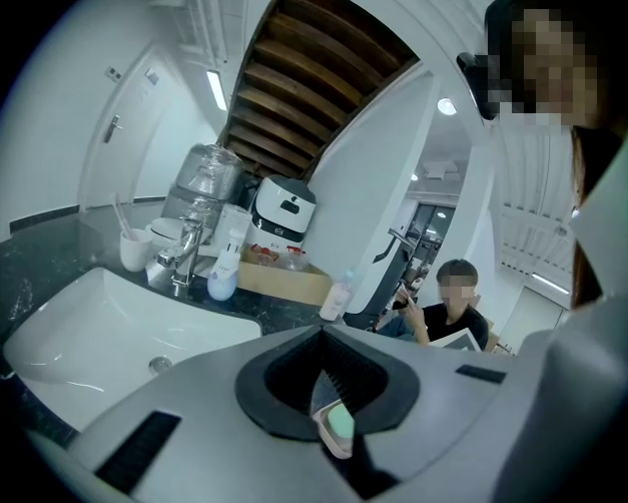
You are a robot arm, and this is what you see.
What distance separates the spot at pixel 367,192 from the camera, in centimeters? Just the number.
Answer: 96.8
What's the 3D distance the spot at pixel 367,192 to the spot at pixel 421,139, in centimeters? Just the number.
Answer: 51.3
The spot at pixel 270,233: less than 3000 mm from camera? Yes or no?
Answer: Yes.
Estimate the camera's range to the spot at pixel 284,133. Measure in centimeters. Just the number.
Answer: 158.3
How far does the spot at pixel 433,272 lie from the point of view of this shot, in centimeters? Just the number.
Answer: 112.2
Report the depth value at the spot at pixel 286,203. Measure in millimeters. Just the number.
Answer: 1233
